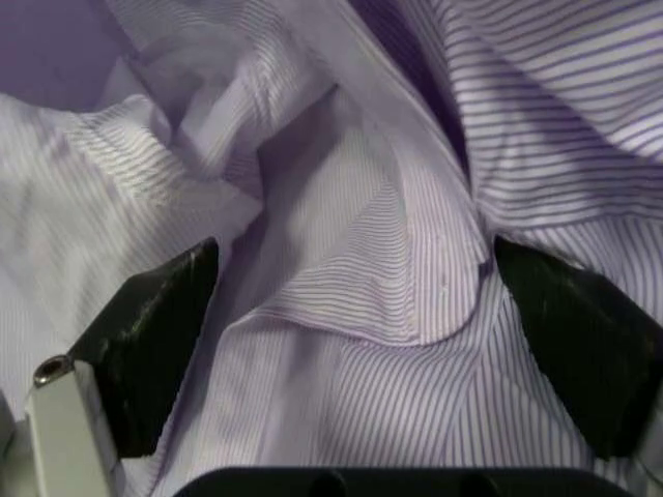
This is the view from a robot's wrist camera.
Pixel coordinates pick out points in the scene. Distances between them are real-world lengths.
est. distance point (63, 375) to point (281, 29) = 14 cm
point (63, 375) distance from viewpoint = 7 cm
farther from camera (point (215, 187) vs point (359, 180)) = Point (359, 180)
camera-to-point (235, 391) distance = 14 cm
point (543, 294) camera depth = 9 cm
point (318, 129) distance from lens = 18 cm
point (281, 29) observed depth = 16 cm
